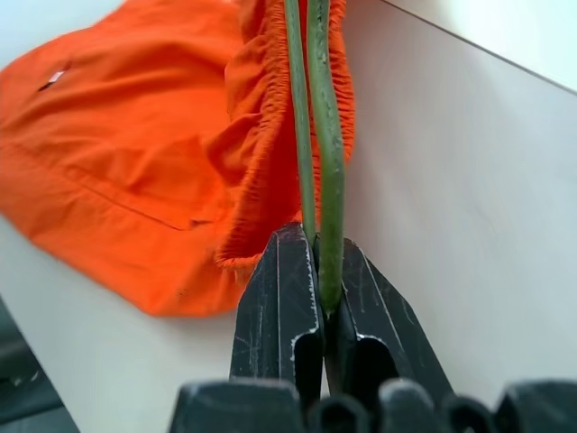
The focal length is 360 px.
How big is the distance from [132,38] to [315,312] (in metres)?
0.32

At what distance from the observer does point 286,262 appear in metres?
0.07

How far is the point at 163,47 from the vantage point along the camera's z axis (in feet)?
0.93

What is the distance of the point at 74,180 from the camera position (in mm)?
251

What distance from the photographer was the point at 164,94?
0.28m

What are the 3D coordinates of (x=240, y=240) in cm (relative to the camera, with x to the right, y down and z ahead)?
(-1.4, 0.8, 11.7)

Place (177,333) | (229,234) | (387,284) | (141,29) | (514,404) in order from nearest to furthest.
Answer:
(514,404)
(387,284)
(229,234)
(177,333)
(141,29)

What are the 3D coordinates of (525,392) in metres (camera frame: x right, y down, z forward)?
(0.033, 0.024, 0.048)

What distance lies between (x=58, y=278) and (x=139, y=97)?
0.483 feet

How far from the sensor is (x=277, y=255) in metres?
0.07

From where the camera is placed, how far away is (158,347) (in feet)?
0.72

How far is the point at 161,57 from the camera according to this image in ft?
0.93

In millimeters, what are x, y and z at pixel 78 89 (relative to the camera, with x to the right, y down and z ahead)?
(-160, -98, 276)

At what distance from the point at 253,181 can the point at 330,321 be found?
5.8 centimetres

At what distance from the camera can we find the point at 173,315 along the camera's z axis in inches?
8.18

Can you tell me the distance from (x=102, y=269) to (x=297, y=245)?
0.20m

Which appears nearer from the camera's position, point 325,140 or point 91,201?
point 325,140

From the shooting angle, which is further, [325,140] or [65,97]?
[65,97]

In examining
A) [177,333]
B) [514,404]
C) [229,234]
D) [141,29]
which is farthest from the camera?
[141,29]

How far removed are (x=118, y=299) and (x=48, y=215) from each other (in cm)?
7.8

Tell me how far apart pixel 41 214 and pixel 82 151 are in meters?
0.05

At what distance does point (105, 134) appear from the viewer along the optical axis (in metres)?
0.27

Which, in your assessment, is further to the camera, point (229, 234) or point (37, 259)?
point (37, 259)
